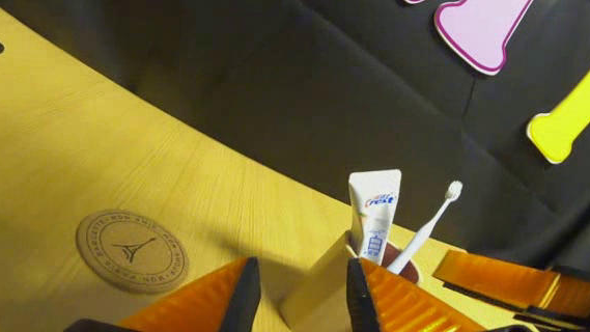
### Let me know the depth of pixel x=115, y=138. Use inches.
13.4 inches

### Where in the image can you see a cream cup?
x=320, y=303

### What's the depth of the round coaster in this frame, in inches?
9.1 inches

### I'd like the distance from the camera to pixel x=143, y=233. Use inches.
10.0 inches

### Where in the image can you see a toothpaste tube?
x=373, y=214

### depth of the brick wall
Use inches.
not found

